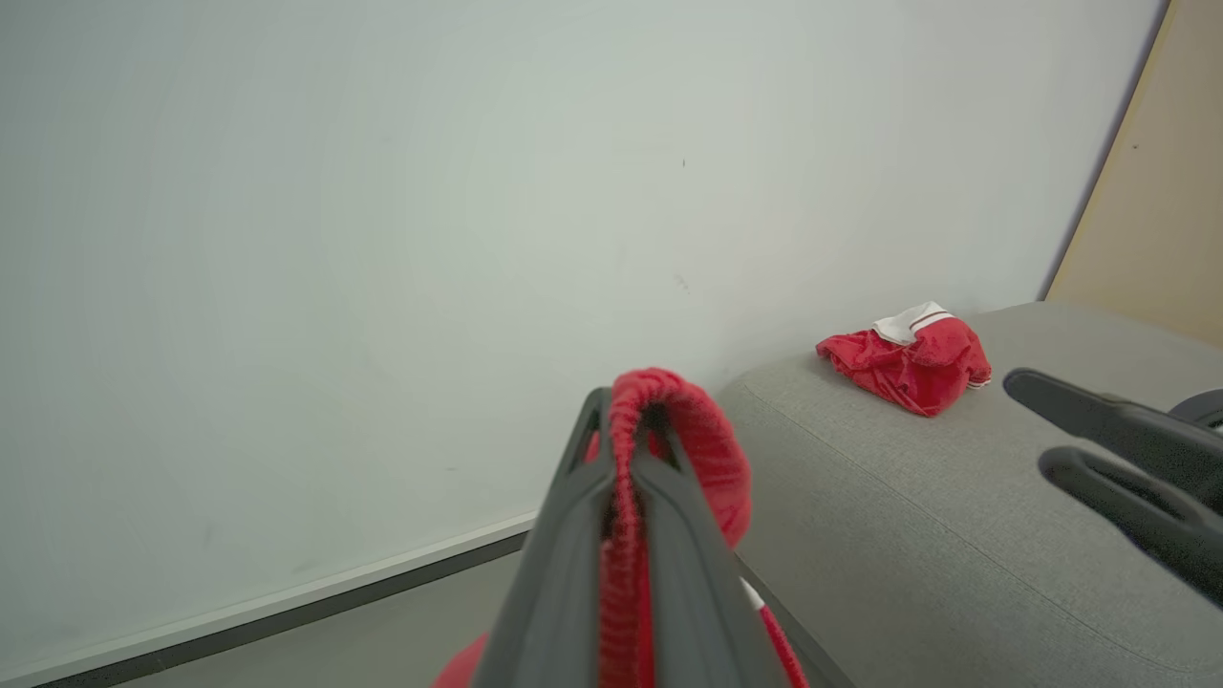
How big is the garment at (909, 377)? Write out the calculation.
True span ~ 13.1 cm
Edge pixels: (889, 318), (923, 415)
Span in pixels = sqrt((923 - 889)**2 + (415 - 318)**2) = 103 px
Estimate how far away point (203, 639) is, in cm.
56.4
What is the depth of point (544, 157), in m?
0.531
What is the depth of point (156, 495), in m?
0.479
